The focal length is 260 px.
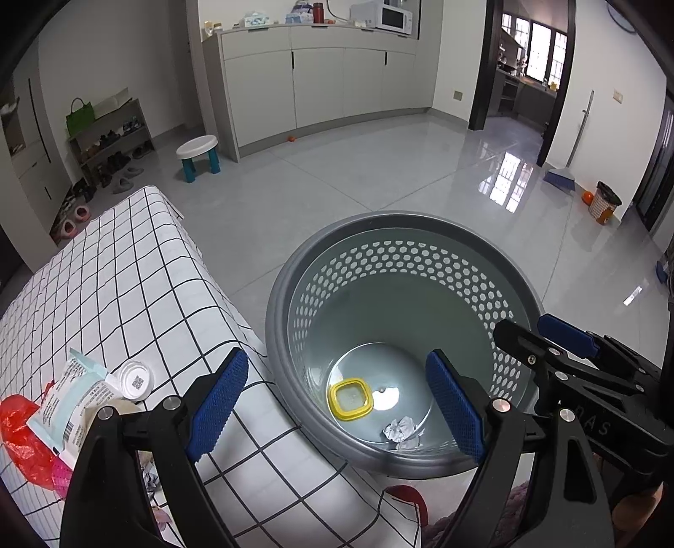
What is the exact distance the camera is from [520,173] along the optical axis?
4.722 ft

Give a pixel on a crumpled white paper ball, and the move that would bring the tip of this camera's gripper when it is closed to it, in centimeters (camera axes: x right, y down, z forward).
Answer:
(401, 430), offset (9.9, 19.2, 21.1)

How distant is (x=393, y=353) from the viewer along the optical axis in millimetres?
442

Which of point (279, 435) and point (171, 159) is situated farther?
point (171, 159)

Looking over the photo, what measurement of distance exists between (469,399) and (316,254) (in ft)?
0.66

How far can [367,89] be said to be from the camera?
155.9 cm

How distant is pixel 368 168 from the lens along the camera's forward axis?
4.210 feet

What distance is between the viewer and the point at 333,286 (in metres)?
0.31

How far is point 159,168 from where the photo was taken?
1.48 m

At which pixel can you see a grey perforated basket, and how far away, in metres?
(405, 260), 0.323 metres

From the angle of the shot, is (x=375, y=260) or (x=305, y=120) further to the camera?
(x=305, y=120)

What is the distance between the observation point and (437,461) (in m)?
0.13

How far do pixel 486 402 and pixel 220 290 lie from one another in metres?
0.29

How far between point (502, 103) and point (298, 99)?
3.38 m

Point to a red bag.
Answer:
(21, 438)

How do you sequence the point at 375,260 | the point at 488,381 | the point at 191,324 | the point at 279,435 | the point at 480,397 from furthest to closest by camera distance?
the point at 375,260 > the point at 488,381 > the point at 191,324 > the point at 279,435 > the point at 480,397

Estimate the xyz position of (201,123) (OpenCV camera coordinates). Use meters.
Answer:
(-1.469, -1.723, 2.140)

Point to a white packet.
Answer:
(70,399)

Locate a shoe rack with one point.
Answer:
[108, 139]

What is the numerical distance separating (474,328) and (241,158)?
1.56 meters

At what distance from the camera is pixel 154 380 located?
0.584 ft

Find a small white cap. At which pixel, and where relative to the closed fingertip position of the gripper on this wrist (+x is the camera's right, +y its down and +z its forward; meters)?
(136, 378), offset (-0.187, 0.055, 0.044)

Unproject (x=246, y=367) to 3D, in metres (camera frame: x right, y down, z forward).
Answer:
(-0.042, 0.040, 0.111)
